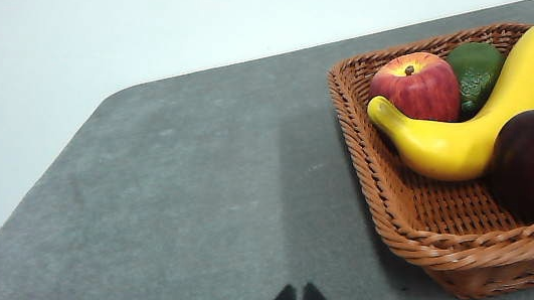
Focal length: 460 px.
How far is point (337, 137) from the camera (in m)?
0.45
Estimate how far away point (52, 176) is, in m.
0.50
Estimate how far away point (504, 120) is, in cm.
30.8
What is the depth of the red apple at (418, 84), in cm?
34.0
